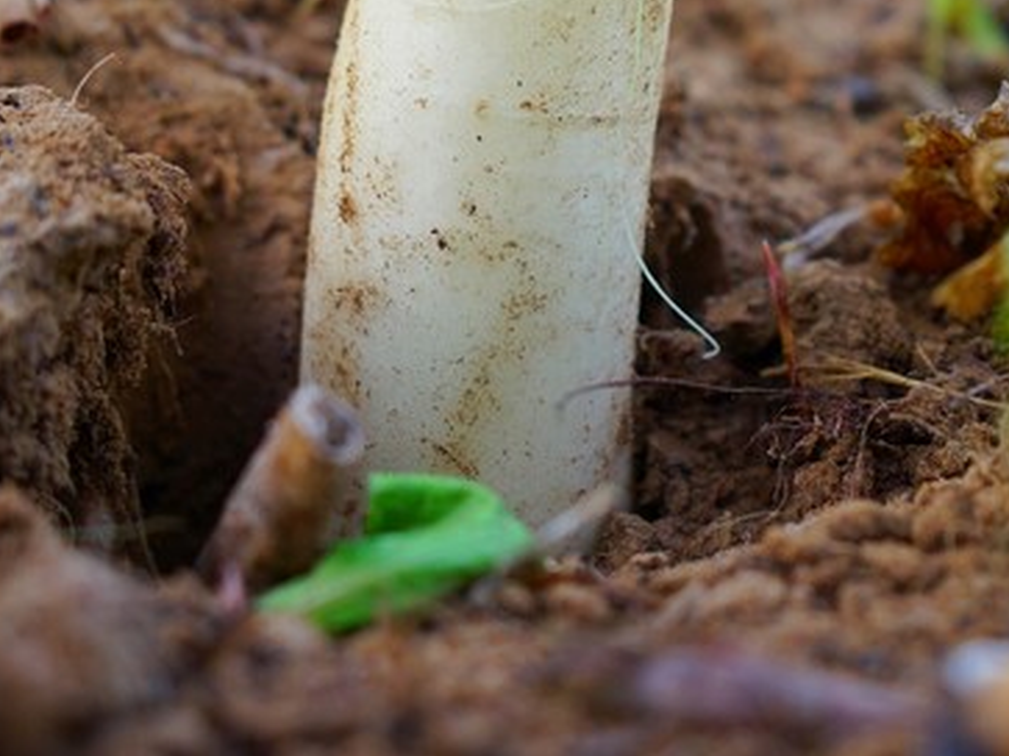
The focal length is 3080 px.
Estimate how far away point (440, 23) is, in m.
0.593
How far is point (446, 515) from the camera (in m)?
0.536
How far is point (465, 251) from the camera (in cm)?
59.8
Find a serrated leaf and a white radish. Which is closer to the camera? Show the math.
Serrated leaf: at (407, 551), depth ≈ 51.8 cm
White radish: at (504, 104), depth ≈ 59.2 cm
Depths: 51.8 < 59.2
Answer: serrated leaf
